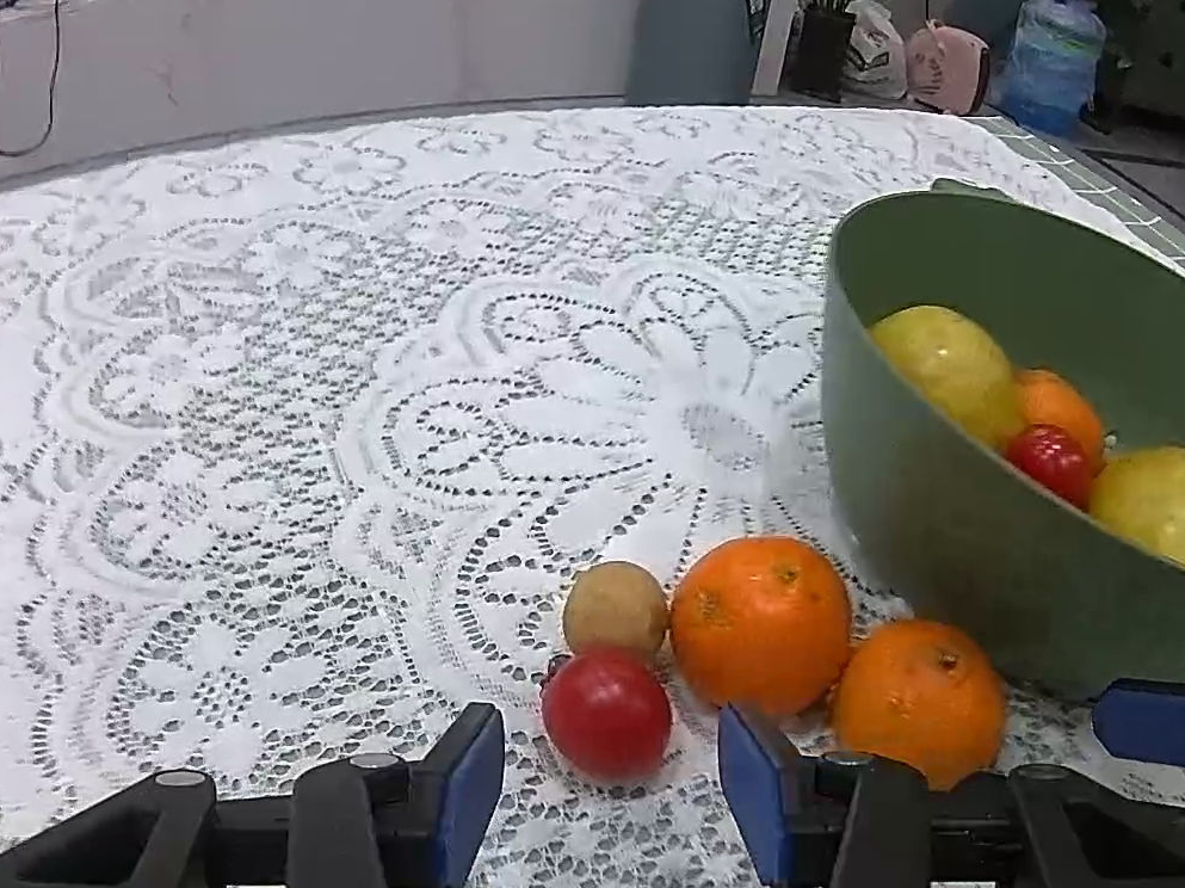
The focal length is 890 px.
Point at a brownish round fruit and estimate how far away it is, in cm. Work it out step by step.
Location: (617, 606)
Edge pixels: (565, 600), (667, 619)
Apparent span = √((667 - 565)² + (619 - 600)²) = 104 px
True span ≈ 2.5 cm
Depth = focal length · true span / apparent span = 890 · 2.5 / 104 = 21.4 cm
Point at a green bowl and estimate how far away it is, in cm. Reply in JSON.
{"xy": [1059, 586], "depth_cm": 18.7}
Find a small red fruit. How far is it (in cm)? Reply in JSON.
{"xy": [608, 714], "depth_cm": 19.5}
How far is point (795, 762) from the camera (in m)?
0.11
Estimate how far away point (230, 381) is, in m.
0.29
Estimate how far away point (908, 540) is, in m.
0.22
